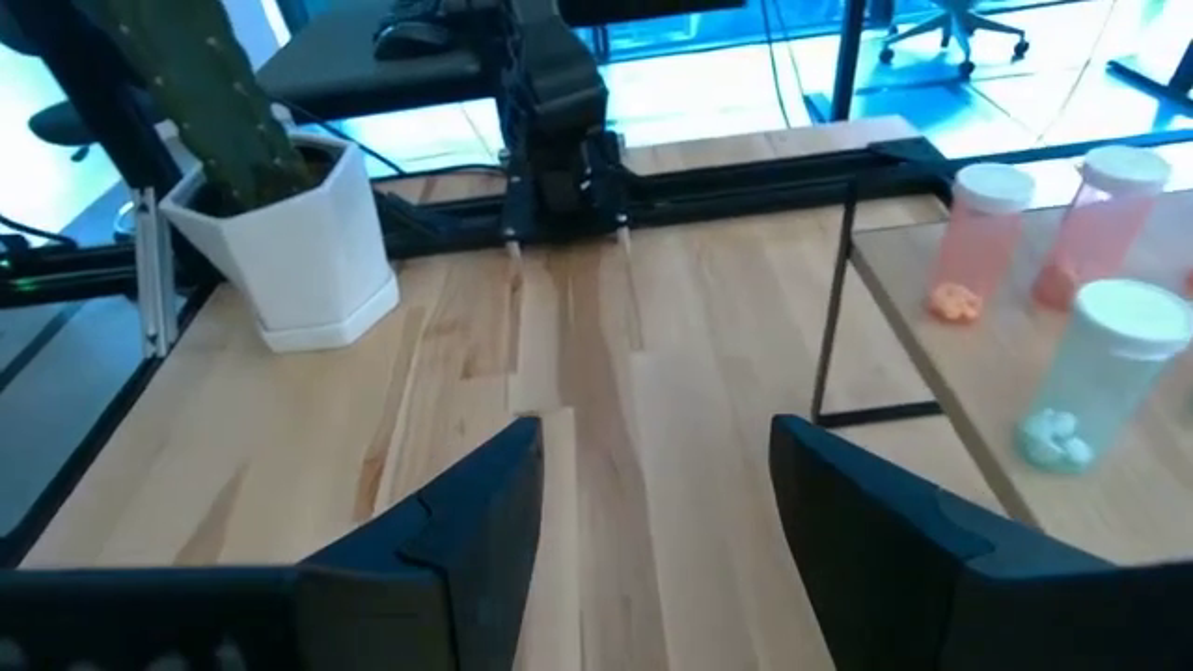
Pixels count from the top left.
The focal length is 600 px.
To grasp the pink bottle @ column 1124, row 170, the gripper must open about 2.8 cm.
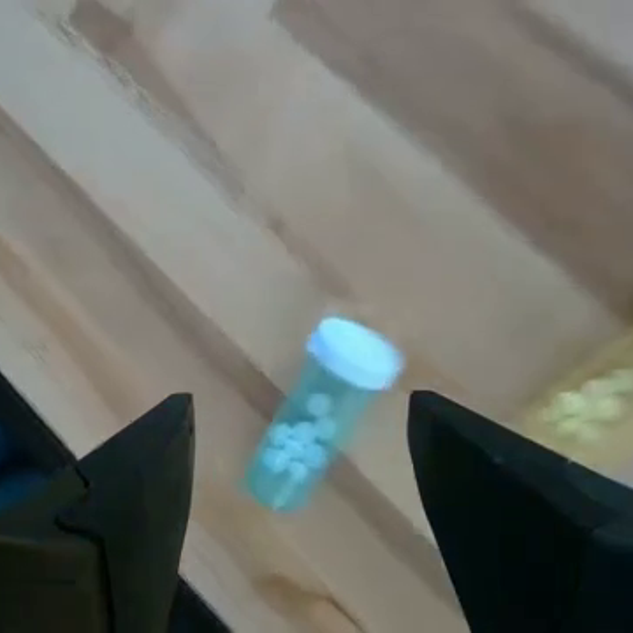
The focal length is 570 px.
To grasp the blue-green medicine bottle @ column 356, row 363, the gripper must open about 2.5 cm.
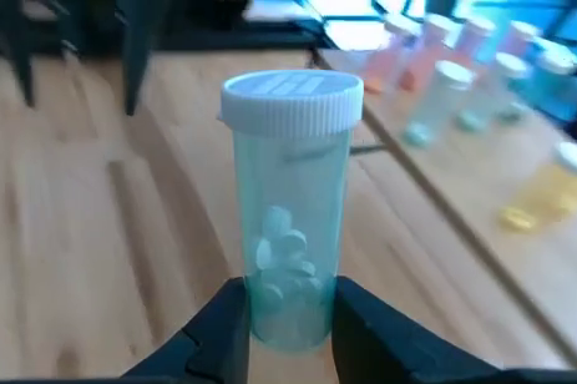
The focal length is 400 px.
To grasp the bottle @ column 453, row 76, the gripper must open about 2.4 cm.
